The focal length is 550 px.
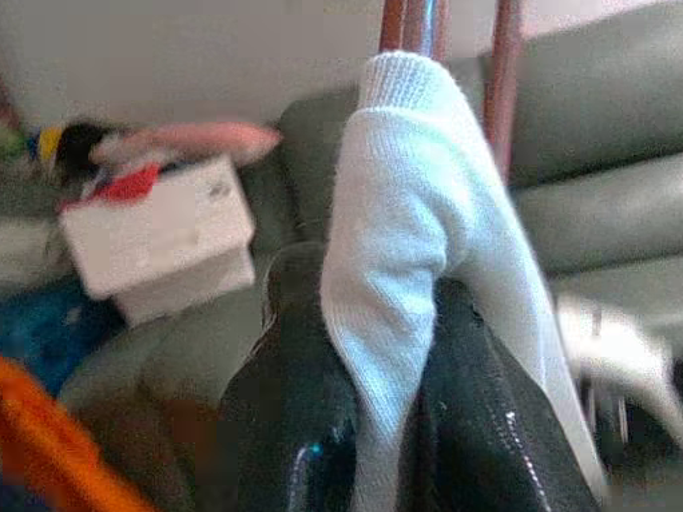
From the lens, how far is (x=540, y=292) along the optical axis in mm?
86

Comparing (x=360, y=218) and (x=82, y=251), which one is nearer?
(x=360, y=218)

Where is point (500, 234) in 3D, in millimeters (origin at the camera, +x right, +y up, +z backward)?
(23, 3, -79)

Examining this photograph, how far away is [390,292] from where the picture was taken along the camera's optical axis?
64 mm

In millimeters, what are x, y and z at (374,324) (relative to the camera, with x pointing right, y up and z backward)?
(4, -8, -63)

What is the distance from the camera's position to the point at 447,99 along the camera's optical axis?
0.071 meters

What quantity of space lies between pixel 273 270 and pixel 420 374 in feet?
0.095

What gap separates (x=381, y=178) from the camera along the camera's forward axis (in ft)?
0.217

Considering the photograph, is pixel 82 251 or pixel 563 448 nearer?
pixel 563 448

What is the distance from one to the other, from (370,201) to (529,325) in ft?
0.112

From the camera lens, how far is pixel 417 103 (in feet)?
0.229

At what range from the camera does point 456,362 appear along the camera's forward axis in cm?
6.3

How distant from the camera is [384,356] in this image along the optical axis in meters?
0.062

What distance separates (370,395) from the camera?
6.2 centimetres

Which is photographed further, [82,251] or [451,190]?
[82,251]

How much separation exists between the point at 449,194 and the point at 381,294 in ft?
0.053

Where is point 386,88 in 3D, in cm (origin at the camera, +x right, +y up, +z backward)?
(0.6, 2.2, -7.1)

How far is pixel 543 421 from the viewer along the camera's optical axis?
0.200 feet
